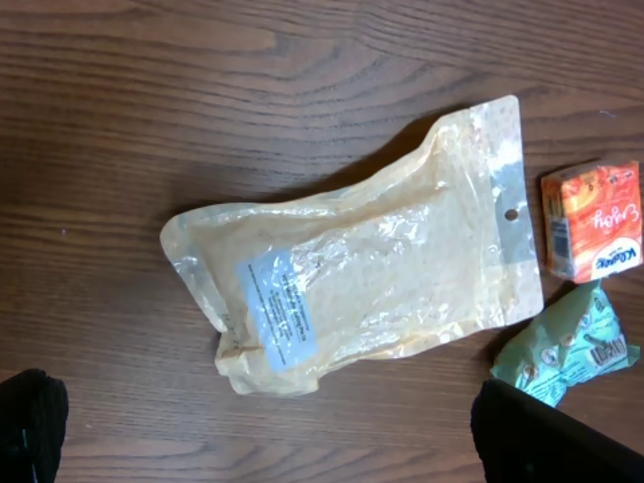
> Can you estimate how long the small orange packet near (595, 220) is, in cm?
close to 8.0 centimeters
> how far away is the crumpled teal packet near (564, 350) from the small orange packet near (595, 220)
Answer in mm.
Looks like 90 millimeters.
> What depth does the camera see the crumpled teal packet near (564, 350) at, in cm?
About 29.6 centimeters.
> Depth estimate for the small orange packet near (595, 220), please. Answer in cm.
It's about 28.3 centimeters away.
